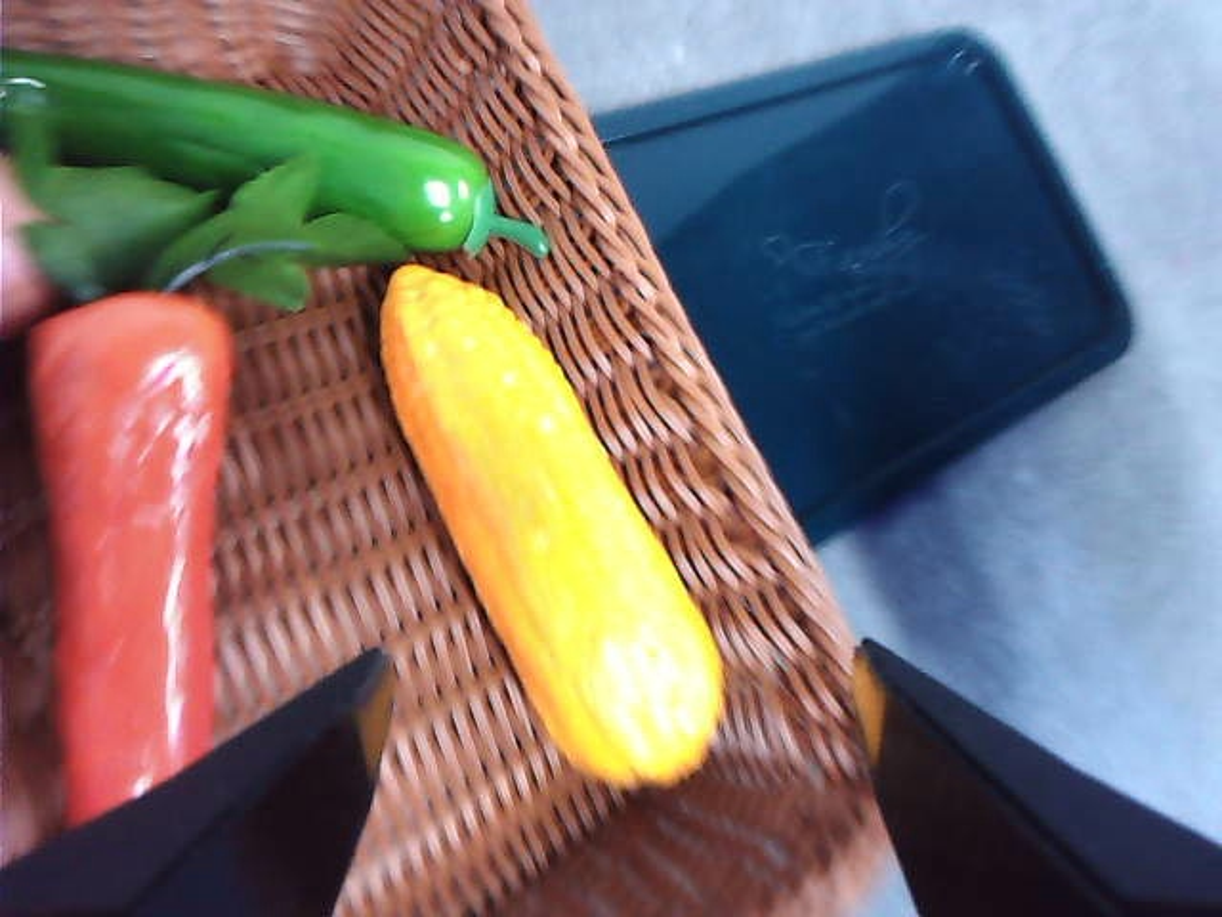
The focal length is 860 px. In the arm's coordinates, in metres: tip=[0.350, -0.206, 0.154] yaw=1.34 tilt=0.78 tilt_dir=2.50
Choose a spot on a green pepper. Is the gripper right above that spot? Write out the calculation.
Green pepper: pixel (251, 161)
Spot straight below the gripper: (465, 715)
Error right in the picture ~ -0.067 m
Error up in the picture ~ 0.122 m
Picture right, in the arm's axes = (cos(yaw), sin(yaw)) = (cos(1.34), sin(1.34)) = (0.229, 0.973)
Picture up, in the arm's axes = (-sin(yaw), cos(yaw)) = (-0.973, 0.229)
Move = error right * picture right + error up * picture up = -0.067 * (0.229, 0.973) + 0.122 * (-0.973, 0.229) = (-0.134, -0.037) m
New position = tip + move = (0.350, -0.206) + (-0.134, -0.037) = (0.216, -0.243) m
Distance to move = sqrt((-0.134)**2 + (-0.037)**2) = 0.139 m
Lined up (within 0.02 m)? 0.139 >= 0.02, so no
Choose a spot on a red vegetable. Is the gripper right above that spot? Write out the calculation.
Red vegetable: pixel (125, 537)
Spot straight below the gripper: (465, 715)
Error right in the picture ~ -0.079 m
Error up in the picture ~ 0.031 m
Picture right, in the arm's axes = (cos(yaw), sin(yaw)) = (cos(1.34), sin(1.34)) = (0.229, 0.973)
Picture up, in the arm's axes = (-sin(yaw), cos(yaw)) = (-0.973, 0.229)
Move = error right * picture right + error up * picture up = -0.079 * (0.229, 0.973) + 0.031 * (-0.973, 0.229) = (-0.048, -0.070) m
New position = tip + move = (0.350, -0.206) + (-0.048, -0.070) = (0.302, -0.276) m
Distance to move = sqrt((-0.048)**2 + (-0.070)**2) = 0.085 m
Lined up (within 0.02 m)? 0.085 >= 0.02, so no
